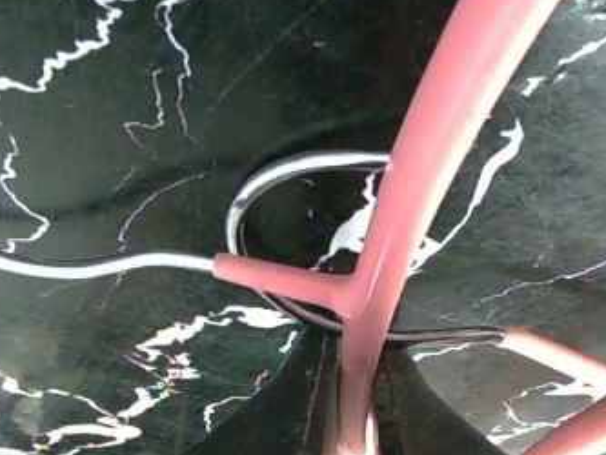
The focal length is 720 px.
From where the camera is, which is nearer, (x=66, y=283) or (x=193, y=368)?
(x=66, y=283)

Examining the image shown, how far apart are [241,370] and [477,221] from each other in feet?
0.270

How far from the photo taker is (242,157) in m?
0.103

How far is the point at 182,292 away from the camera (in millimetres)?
140

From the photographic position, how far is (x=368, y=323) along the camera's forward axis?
10.6cm

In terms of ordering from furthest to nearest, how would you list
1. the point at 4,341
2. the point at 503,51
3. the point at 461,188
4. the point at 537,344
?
the point at 4,341, the point at 537,344, the point at 461,188, the point at 503,51

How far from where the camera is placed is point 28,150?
106 millimetres

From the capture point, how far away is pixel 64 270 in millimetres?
136

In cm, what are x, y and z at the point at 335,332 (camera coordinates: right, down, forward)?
(0.6, 1.9, 13.1)

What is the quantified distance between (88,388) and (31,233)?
0.076 metres

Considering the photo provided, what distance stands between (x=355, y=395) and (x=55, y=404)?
0.122 metres

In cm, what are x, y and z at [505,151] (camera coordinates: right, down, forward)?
(2.8, -1.0, 9.7)

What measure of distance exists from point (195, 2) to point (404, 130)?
28mm

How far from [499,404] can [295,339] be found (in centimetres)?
6.2

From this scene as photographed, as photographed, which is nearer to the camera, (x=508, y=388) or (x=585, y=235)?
(x=585, y=235)

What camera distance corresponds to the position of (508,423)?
0.627 ft

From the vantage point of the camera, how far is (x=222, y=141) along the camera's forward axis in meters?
0.100

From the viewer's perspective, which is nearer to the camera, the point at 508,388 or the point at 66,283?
the point at 66,283

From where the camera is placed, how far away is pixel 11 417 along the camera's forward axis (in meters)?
0.216

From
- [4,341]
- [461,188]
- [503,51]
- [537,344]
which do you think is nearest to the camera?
[503,51]

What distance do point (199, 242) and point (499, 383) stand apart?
8.5cm

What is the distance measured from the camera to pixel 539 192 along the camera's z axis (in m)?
0.104

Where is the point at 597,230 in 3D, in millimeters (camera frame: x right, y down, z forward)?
(47, 0, 111)
